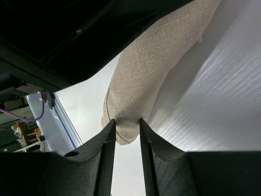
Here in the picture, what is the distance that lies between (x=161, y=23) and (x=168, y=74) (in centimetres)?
5.0

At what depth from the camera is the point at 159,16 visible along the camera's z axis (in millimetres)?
78

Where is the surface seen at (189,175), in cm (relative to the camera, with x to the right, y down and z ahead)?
(1.5, 1.9, 3.9)

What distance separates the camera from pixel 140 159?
0.22 meters

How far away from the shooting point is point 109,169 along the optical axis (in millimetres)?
98

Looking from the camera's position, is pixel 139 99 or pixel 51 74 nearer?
pixel 51 74

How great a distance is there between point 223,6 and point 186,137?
0.347 ft

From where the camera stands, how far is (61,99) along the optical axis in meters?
0.42

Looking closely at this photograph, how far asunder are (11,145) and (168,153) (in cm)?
500.0

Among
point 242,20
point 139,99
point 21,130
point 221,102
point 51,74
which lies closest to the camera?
point 51,74

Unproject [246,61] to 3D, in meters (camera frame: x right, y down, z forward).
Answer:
(0.071, -0.023, 0.095)

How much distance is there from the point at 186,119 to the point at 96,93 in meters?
0.16

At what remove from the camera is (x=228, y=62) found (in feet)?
0.34

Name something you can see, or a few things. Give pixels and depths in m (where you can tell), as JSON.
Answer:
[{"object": "frame post", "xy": [45, 110]}, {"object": "roll", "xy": [155, 69], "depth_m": 0.120}]

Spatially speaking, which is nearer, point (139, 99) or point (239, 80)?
point (239, 80)

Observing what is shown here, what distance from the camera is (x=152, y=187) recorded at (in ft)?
0.24

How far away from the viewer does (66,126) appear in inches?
18.38

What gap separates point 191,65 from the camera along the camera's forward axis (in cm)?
12.3
